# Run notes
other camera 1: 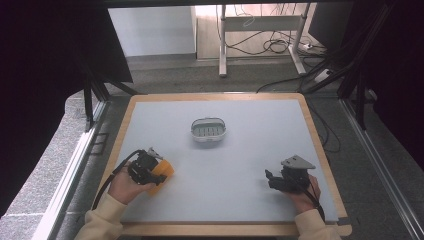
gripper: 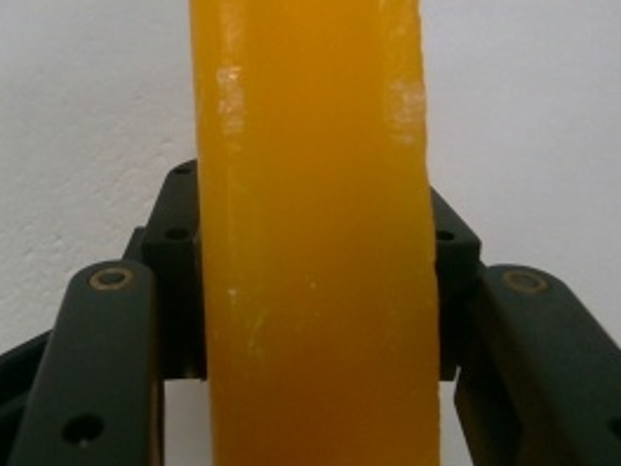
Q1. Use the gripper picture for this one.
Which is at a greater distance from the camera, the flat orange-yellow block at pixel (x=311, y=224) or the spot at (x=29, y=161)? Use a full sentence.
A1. Of the flat orange-yellow block at pixel (x=311, y=224) and the spot at (x=29, y=161), the one farther from the camera is the spot at (x=29, y=161).

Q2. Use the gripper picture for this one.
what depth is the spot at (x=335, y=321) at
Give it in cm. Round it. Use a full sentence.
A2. From where the picture was taken, the spot at (x=335, y=321) is about 8 cm away.

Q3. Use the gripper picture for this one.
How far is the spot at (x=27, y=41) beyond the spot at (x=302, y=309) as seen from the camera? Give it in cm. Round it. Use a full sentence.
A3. The spot at (x=27, y=41) sits deeper in the scene than the spot at (x=302, y=309), by 6 cm.

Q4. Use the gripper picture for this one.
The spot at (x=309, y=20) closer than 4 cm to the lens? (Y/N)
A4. N

